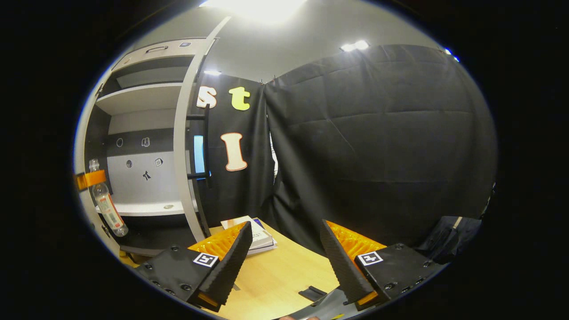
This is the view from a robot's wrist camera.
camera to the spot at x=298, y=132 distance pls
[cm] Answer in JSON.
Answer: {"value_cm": 87.0}
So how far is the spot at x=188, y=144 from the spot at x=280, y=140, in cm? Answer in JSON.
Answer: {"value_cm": 75.0}
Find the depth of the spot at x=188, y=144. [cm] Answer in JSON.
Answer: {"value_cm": 32.8}
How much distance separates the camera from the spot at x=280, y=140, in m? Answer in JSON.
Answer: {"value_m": 1.029}
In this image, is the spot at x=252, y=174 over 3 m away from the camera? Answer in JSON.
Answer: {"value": false}
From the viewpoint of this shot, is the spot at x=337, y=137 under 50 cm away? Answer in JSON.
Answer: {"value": false}
